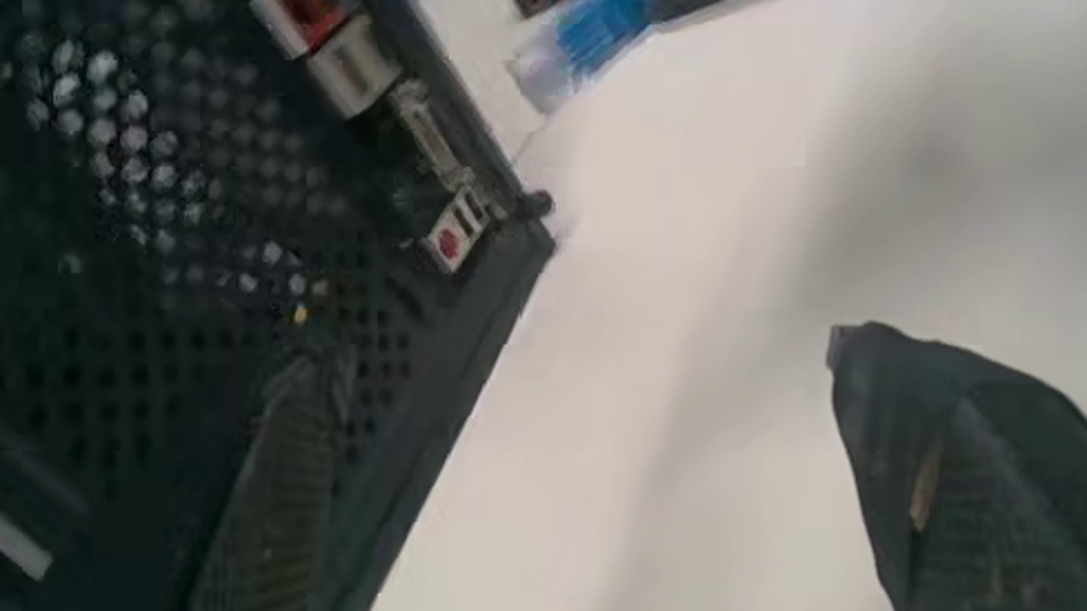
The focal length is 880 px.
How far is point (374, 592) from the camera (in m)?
0.225
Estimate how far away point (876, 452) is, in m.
0.090
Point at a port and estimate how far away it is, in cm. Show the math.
Location: (354, 72)
Endpoints: (335, 36), (377, 99)
Size in pixels = √((377 - 335)² + (99 - 36)²) = 76 px
Real size ≈ 2.1 cm
Distance = focal length · real size / size in pixels = 880 · 2.1 / 76 = 24.3 cm
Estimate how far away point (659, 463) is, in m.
0.215
